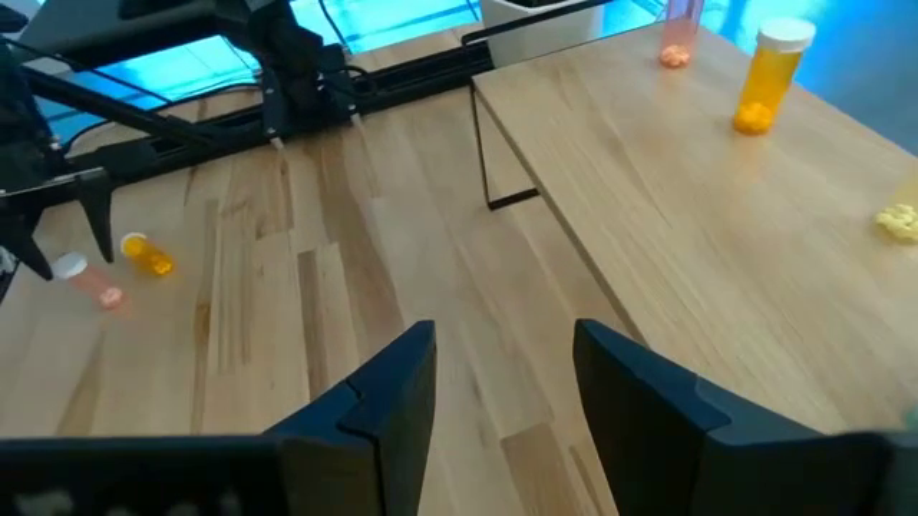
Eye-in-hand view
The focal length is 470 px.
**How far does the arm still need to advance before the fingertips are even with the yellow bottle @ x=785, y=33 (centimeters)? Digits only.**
18.0

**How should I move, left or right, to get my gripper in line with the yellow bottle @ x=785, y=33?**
right

